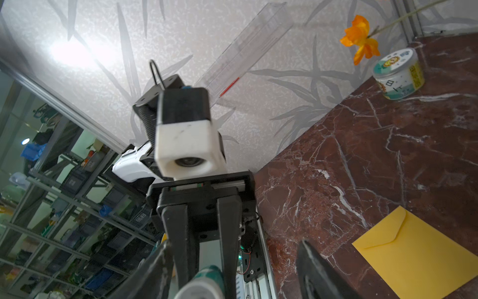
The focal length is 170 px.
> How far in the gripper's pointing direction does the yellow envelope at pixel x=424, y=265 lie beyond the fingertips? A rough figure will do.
Moving straight along its axis, the tool tip reaches the level of the yellow envelope at pixel x=424, y=265 after 9 centimeters.
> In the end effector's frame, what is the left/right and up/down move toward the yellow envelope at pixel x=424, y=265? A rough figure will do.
The in-plane displacement from the gripper axis to the yellow envelope at pixel x=424, y=265 amounts to 28 centimeters to the right and 17 centimeters down.
